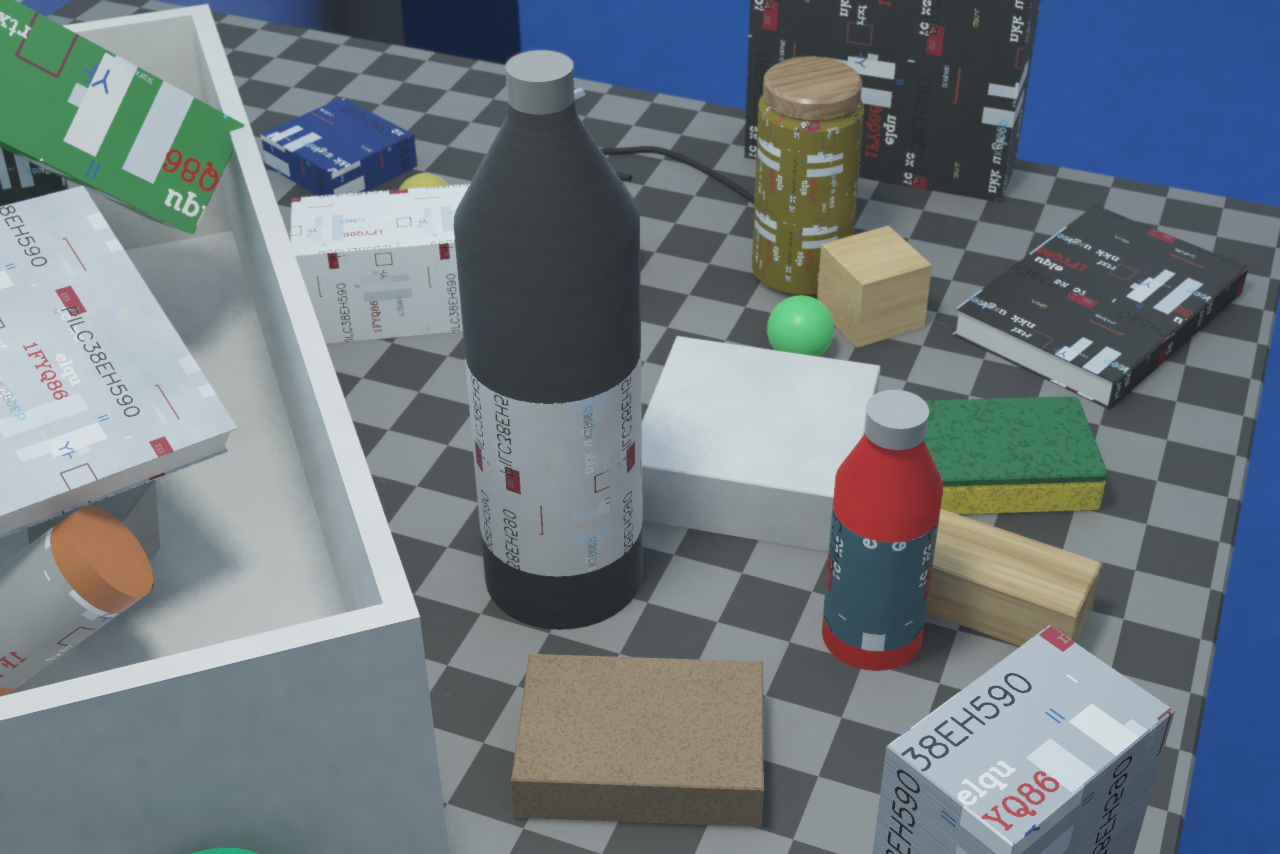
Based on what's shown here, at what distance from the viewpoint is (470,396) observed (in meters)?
0.849

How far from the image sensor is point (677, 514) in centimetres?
96.9

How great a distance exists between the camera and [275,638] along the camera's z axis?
0.676 m

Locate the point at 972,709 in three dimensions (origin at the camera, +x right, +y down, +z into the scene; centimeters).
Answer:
(12.8, 10.9, 65.5)

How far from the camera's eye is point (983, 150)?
122.5 centimetres

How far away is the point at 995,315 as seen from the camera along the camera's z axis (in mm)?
1099

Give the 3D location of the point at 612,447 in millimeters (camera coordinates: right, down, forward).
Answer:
(-14, 10, 847)

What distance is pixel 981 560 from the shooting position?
901 mm

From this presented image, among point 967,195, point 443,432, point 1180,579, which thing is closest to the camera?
point 1180,579

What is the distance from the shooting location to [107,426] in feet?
2.733

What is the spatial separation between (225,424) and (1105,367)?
537 millimetres

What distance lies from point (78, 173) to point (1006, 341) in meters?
0.574

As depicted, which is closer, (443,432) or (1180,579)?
(1180,579)

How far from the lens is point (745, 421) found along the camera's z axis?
3.225ft

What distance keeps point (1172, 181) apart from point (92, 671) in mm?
2406

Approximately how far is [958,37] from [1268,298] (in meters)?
0.276

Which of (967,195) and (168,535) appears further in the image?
(967,195)

